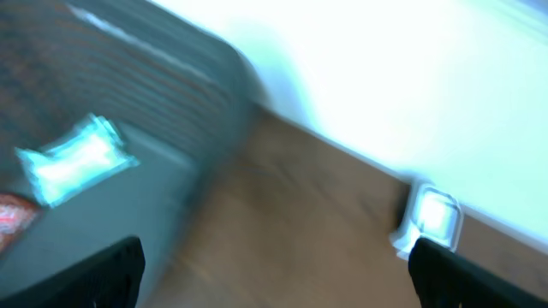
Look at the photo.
State the lateral offset of the red-brown packet located at (x=20, y=210) with respect to the gripper tips. No need to be exact.
348mm to the left
How far should the end effector advance along its axis to be level with the red-brown packet located at (x=20, y=210)? No need to be exact.
231mm
